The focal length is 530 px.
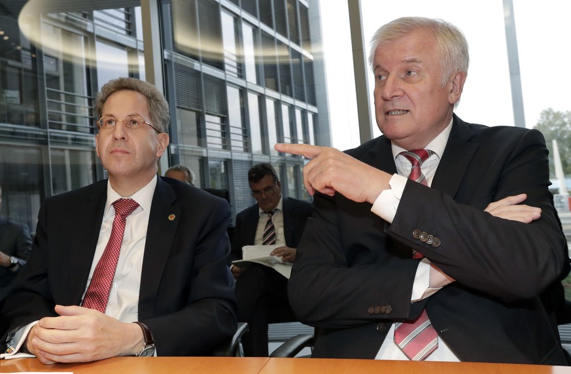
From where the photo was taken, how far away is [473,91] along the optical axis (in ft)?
13.8

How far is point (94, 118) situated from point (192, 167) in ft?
3.86

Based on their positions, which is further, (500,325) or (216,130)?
(216,130)

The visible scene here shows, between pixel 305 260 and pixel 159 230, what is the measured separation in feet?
2.06

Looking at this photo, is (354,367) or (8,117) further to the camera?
(8,117)

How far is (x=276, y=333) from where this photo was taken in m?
5.07

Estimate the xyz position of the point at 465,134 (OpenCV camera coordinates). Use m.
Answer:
(0.63, -0.18, 1.86)

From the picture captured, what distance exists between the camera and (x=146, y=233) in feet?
7.13

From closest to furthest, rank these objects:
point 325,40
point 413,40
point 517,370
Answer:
point 517,370 < point 413,40 < point 325,40

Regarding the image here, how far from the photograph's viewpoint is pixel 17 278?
211 cm

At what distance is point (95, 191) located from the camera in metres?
2.31

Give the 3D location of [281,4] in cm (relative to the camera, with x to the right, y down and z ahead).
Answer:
(-4, -170, 496)

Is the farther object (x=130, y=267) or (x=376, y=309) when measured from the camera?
(x=130, y=267)

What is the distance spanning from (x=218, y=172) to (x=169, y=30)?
1524 mm

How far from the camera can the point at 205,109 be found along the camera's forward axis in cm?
535

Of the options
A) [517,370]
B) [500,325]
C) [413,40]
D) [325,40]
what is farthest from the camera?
[325,40]

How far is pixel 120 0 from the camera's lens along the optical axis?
17.9 feet

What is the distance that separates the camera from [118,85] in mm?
2320

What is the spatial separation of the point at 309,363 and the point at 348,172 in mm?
528

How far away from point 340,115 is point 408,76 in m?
2.85

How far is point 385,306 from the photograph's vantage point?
1.53m

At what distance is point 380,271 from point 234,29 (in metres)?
4.10

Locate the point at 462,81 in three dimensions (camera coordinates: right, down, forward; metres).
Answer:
(0.65, -0.39, 1.97)
